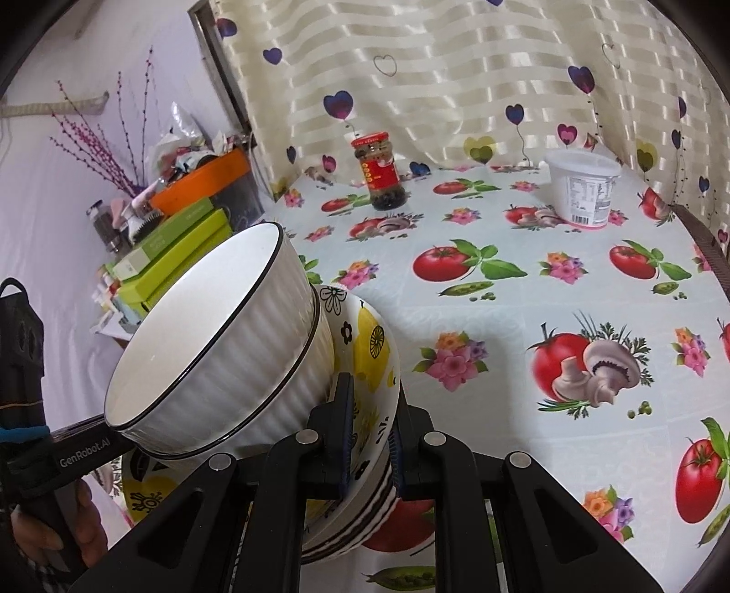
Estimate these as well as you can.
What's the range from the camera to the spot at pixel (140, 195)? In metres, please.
Around 0.549 metres

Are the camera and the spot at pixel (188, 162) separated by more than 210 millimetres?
Yes

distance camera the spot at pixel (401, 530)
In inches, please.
Around 5.2 inches

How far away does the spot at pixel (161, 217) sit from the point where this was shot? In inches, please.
Around 23.2 inches

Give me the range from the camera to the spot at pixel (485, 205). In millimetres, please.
Around 393 millimetres

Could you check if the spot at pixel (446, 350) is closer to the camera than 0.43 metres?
Yes

